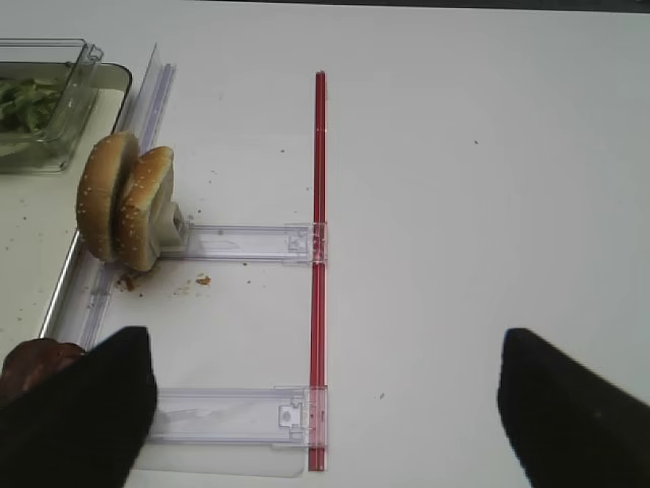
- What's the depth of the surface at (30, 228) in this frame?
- roughly 41.0 cm
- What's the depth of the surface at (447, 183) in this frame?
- roughly 45.5 cm
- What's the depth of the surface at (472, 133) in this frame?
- roughly 49.5 cm
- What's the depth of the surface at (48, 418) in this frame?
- roughly 7.9 cm
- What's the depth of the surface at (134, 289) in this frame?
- roughly 38.2 cm
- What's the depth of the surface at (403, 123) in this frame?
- roughly 50.1 cm
